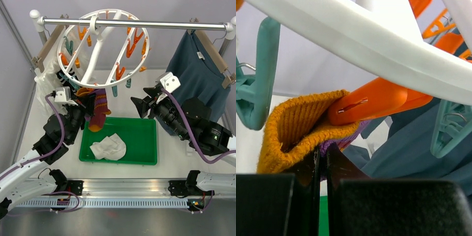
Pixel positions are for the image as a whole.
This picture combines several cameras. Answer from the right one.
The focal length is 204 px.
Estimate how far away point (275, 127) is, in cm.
8.8
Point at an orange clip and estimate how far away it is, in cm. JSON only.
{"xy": [373, 100], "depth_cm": 9.2}
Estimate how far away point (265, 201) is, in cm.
3.2
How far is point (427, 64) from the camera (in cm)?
6.6
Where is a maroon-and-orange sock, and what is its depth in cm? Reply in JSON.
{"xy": [293, 133], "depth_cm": 10.5}
